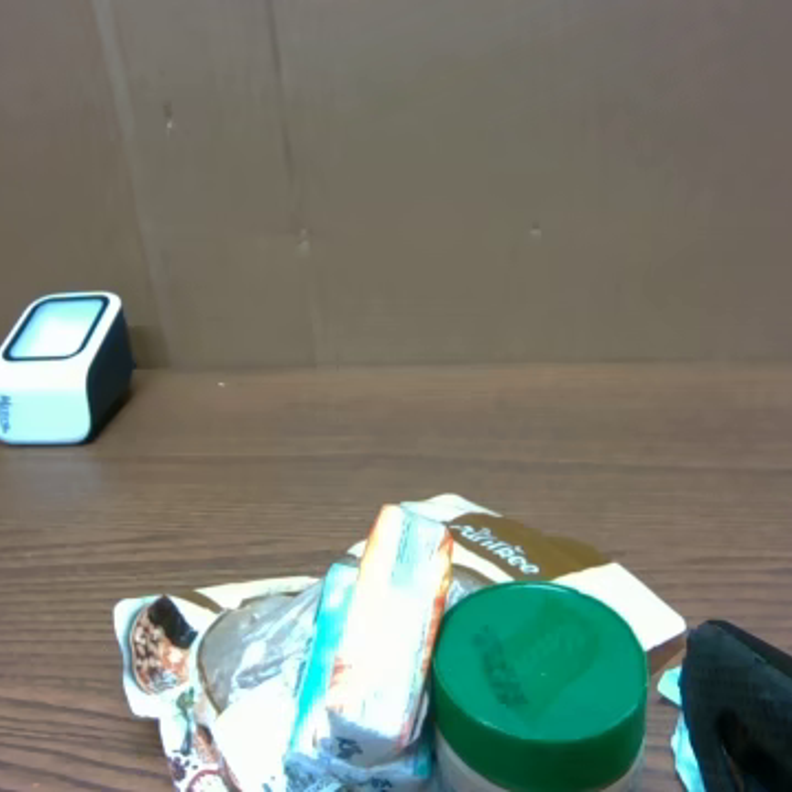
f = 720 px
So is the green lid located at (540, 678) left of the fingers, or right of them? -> Confirmed: right.
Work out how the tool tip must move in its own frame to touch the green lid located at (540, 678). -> Move the gripper 5.8 centimeters to the right, 9.3 centimeters down and 8.5 centimeters forward.
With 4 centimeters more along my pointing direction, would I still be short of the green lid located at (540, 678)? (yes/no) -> Yes
